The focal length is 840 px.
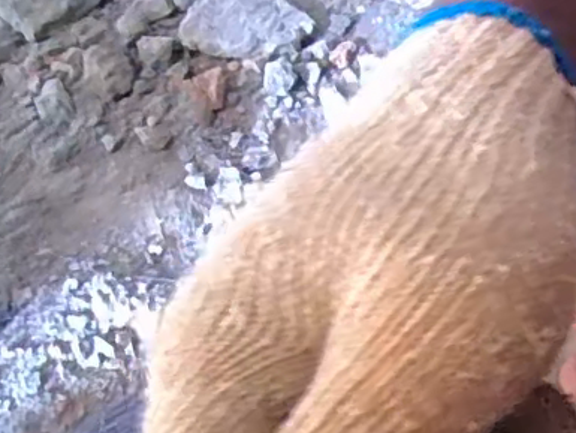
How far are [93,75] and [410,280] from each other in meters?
0.52

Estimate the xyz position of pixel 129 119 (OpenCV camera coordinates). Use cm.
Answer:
(-11.8, -7.2, 61.6)

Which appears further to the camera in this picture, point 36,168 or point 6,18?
point 6,18

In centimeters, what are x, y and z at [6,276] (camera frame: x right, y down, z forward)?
(-18.0, 3.8, 53.1)

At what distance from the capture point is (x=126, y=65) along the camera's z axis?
2.076 ft

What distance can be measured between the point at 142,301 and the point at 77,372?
0.06m

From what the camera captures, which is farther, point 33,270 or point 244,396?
point 33,270

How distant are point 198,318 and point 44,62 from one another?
52.7cm

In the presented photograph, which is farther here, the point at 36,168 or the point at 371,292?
the point at 36,168

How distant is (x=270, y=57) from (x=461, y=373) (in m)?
0.54

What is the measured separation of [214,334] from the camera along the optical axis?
0.503 ft

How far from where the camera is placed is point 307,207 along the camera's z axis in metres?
0.16

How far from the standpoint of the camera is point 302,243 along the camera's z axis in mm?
154

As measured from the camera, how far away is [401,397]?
0.13 meters

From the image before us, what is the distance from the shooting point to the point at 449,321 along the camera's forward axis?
0.454 ft

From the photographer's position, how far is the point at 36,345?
1.676ft

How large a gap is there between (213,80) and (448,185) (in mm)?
483

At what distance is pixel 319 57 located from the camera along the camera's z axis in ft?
2.15

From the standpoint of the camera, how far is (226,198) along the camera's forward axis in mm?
580

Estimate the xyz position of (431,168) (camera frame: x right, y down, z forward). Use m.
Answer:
(0.027, -0.009, 0.161)

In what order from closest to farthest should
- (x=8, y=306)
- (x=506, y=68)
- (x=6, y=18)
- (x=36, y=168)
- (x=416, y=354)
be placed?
(x=416, y=354) < (x=506, y=68) < (x=8, y=306) < (x=36, y=168) < (x=6, y=18)

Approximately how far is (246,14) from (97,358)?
0.987 ft

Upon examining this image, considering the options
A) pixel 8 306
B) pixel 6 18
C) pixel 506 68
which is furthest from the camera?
pixel 6 18
